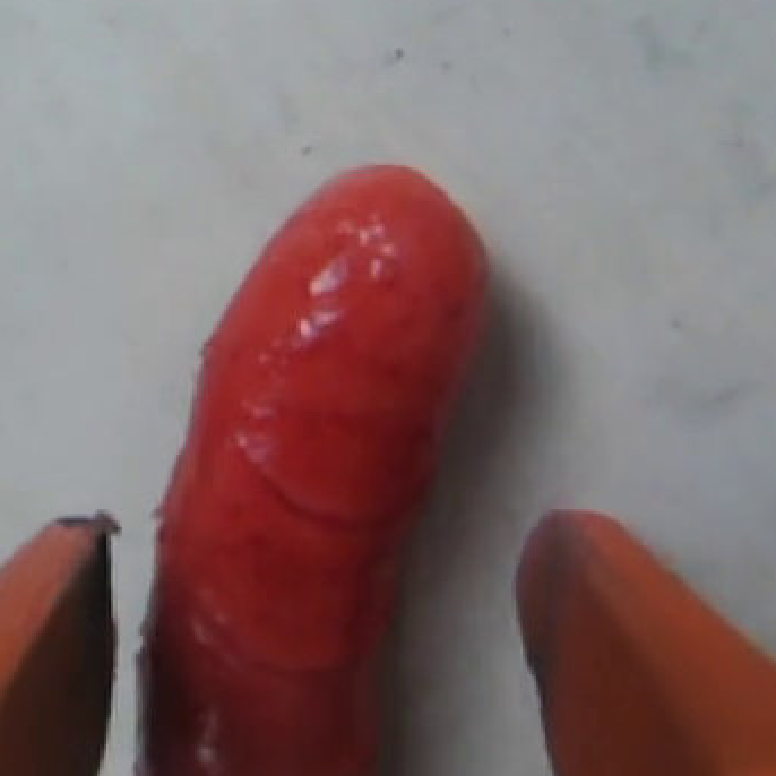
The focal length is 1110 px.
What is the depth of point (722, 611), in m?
0.129
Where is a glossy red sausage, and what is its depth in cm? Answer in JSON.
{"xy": [335, 356], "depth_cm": 10.5}
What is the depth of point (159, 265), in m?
0.135
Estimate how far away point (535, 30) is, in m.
0.123
